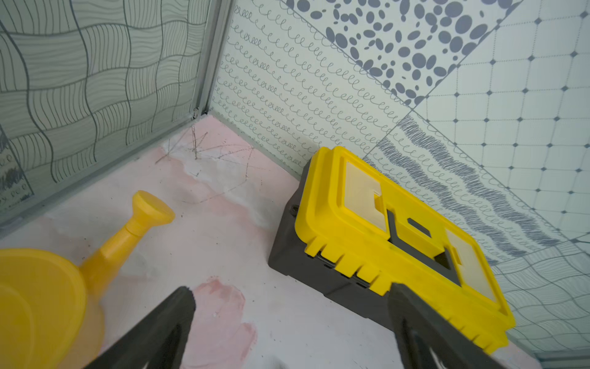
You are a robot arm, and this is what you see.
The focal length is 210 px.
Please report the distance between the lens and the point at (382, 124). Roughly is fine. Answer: The depth is 42 centimeters.
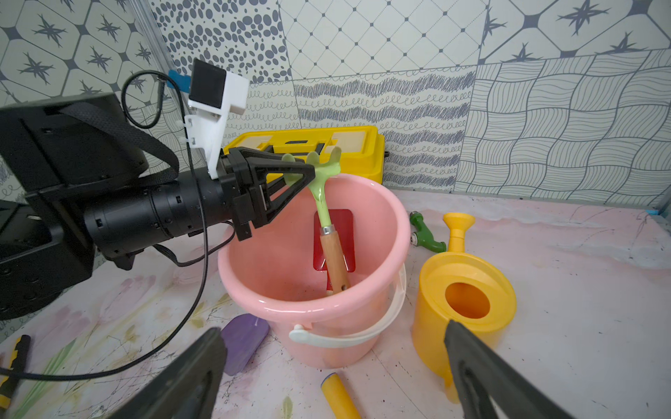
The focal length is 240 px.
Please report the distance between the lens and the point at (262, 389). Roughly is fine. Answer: The depth is 31 centimeters.
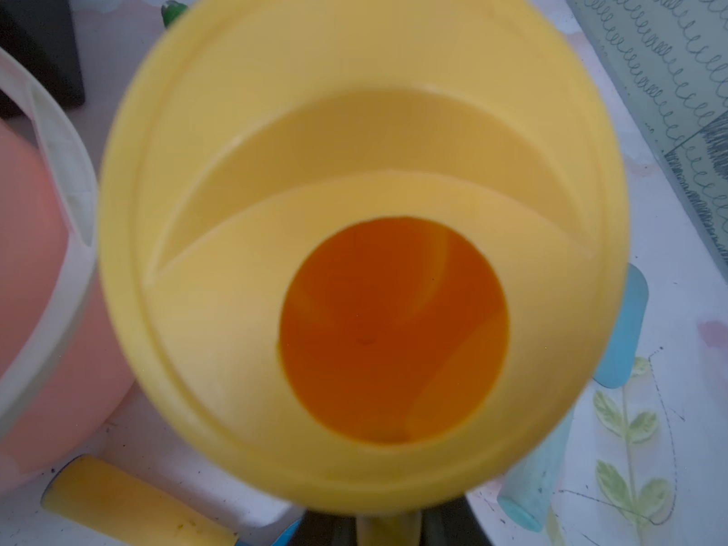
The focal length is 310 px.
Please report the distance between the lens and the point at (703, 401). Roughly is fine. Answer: The depth is 23 centimeters.
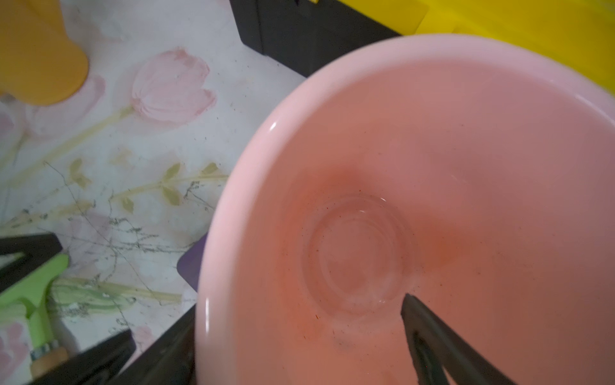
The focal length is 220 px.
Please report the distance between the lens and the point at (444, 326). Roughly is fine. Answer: The depth is 7 centimeters.
